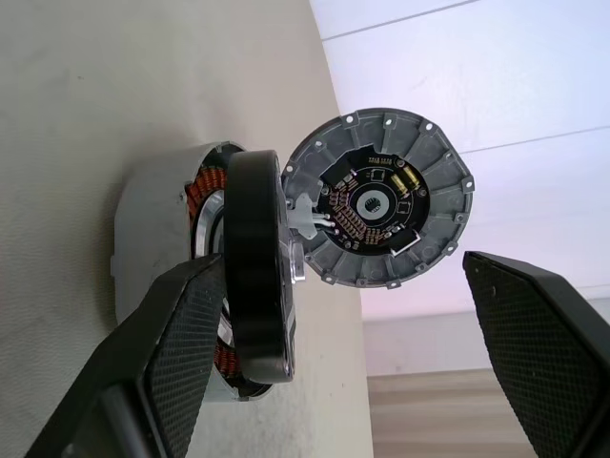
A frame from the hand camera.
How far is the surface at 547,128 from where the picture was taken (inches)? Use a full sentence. The distance from the camera to the surface at 547,128 is 30 in.
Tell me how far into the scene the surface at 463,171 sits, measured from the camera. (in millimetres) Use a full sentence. The surface at 463,171 appears at a camera distance of 160 mm.
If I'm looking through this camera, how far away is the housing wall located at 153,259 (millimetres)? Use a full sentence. From where the picture was taken, the housing wall located at 153,259 is about 108 mm away.
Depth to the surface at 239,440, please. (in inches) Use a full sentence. The depth of the surface at 239,440 is 7 in.
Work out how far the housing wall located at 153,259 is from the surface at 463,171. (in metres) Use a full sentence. The real-world distance between the housing wall located at 153,259 and the surface at 463,171 is approximately 0.13 m.
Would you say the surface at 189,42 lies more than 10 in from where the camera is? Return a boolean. False
